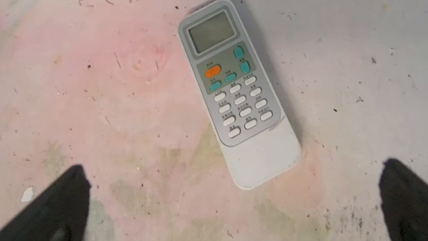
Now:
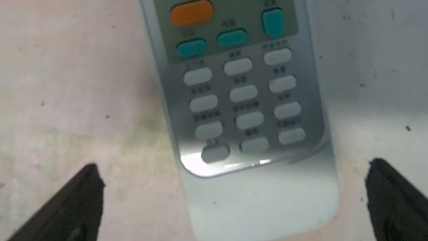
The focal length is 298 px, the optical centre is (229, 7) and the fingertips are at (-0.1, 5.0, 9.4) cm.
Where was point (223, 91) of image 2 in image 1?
[231, 101]
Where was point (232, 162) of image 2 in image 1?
[242, 135]
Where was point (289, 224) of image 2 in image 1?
[281, 169]
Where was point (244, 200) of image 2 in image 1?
[252, 155]
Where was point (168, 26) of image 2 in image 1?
[205, 79]
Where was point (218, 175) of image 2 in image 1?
[237, 144]
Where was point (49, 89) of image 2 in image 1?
[161, 128]
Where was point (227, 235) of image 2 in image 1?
[250, 180]
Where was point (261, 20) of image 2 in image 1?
[240, 67]
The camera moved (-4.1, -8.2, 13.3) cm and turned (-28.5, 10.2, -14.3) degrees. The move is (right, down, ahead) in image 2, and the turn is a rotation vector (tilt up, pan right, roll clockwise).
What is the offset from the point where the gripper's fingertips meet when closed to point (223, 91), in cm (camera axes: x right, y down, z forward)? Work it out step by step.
Same point in image 1: (231, 101)
Lens distortion: small
Without the rotation = (231, 101) rotated by (28.5, -10.2, 14.3) degrees = (173, -59)
Shift in y = -59 - 91 = -150 px
Pixels from centre = -59 - 7 = -66 px
Depth = (focal length * move down - pixels from centre * move ahead) / shift = (298 * (-8.2) - (-66) * 13.3) / (-150) = (-2443.6 - (-877.8)) / (-150) = -1565.8 / (-150) = 10.4 cm
Right of the camera: about -0.2 cm
Down from the camera: about 2.7 cm
From the fingertips = (right, down, depth) - fingertips = (-0.2, 2.7, 10.4) - (-0.1, 5.0, 9.4) = (-0.1, -2.3, 1.0) cm
Would the fingertips close on that exact spot? no
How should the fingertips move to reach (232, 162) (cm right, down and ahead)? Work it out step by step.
Same point in image 1: (242, 135)
Lens distortion: small
Without the rotation = (242, 135) rotated by (28.5, -10.2, 14.3) degrees = (177, -26)
Shift in y = -26 - 162 = -188 px
Pixels from centre = -26 - 7 = -33 px
Depth = (focal length * move down - pixels from centre * move ahead) / shift = (298 * (-8.2) - (-33) * 13.3) / (-188) = (-2443.6 - (-438.9)) / (-188) = -2004.7 / (-188) = 10.7 cm
Right of the camera: about 0.1 cm
Down from the camera: about 5.2 cm
From the fingertips = (right, down, depth) - fingertips = (0.1, 5.2, 10.7) - (-0.1, 5.0, 9.4) = (0.2, 0.2, 1.3) cm
Would the fingertips close on that exact spot? maybe
